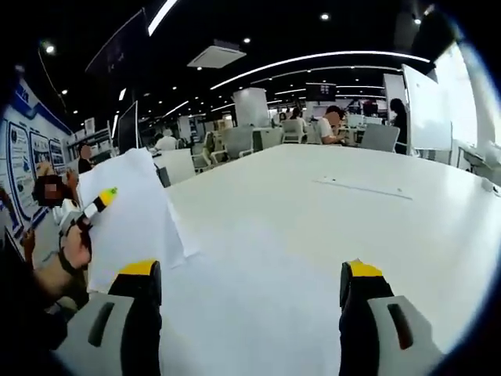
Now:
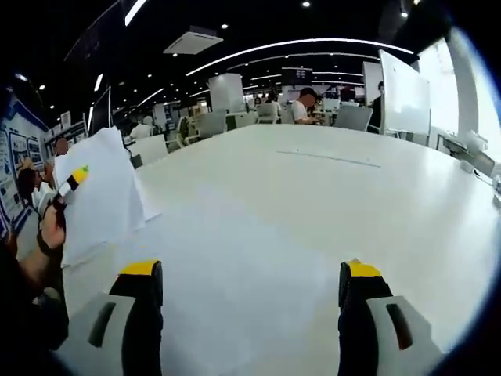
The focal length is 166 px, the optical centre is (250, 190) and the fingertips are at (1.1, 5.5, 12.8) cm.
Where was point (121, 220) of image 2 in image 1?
[156, 250]
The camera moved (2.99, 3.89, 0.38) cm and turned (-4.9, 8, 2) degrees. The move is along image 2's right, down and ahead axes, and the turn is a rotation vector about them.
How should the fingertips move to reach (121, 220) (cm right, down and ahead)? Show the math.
Same point in image 1: (156, 250)
Lens distortion: too large to triangulate
Estimated depth: about 21.5 cm
Right of the camera: about -22.0 cm
Down from the camera: about 5.1 cm
From the fingertips = (right, down, depth) - fingertips = (-22.0, 5.1, 21.5) - (1.1, 5.5, 12.8) = (-23.1, -0.4, 8.7) cm
If I closed now, would that point be between the fingertips? no
